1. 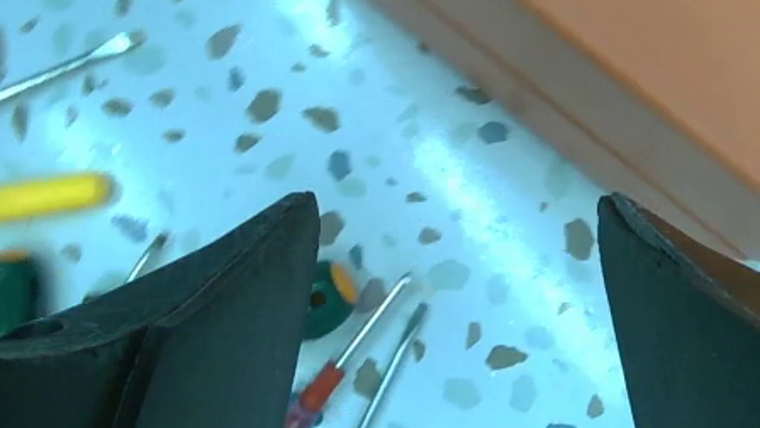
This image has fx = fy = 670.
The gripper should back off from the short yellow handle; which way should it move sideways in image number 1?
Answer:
Right.
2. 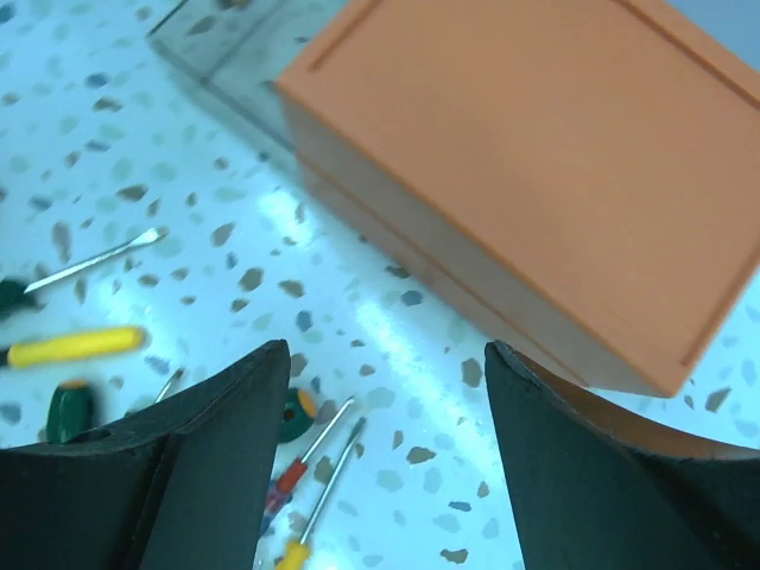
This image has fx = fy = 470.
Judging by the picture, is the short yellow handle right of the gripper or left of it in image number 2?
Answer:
Left.
